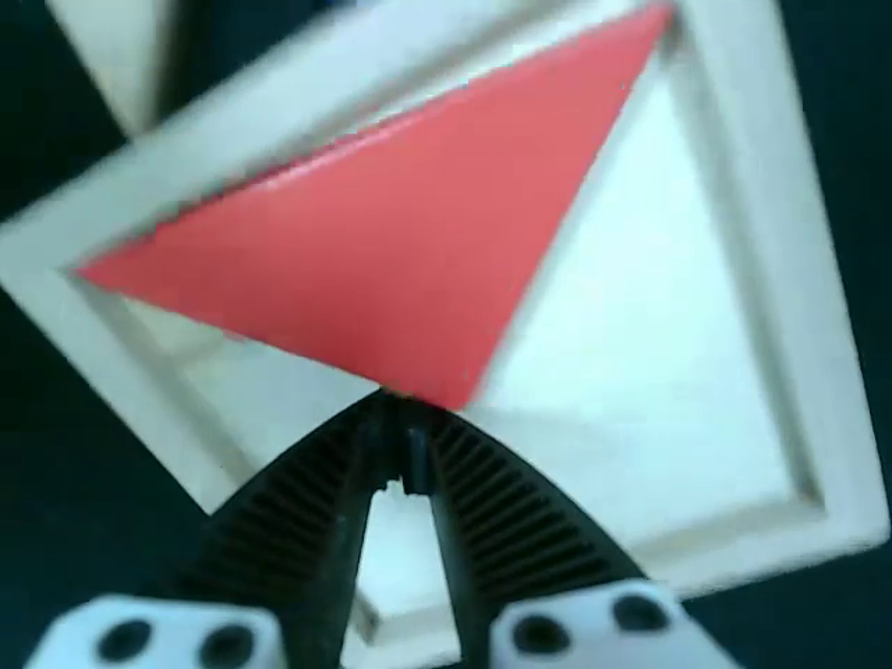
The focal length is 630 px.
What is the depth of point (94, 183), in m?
0.109
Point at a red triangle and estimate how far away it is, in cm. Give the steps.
Pixel: (403, 250)
Edge pixels: (369, 128), (480, 380)
Apparent span = sqrt((480 - 369)^2 + (380 - 128)^2) = 275 px
Real span: about 5.4 cm
Depth = focal length * real span / apparent span = 630 * 5.4 / 275 = 12.4 cm
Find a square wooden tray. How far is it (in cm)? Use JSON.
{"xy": [758, 166], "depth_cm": 10.7}
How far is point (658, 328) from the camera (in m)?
0.124
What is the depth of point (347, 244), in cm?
11.6
